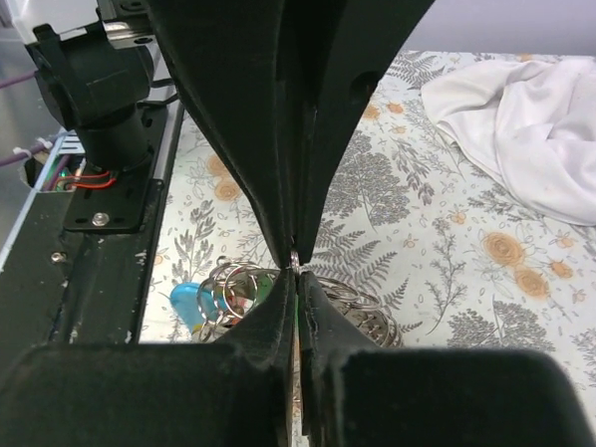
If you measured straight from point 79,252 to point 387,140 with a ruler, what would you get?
approximately 350 mm
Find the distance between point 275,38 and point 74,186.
approximately 400 mm
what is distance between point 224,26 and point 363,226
approximately 333 mm
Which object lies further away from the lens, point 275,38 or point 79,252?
point 79,252
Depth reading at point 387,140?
approximately 469 mm
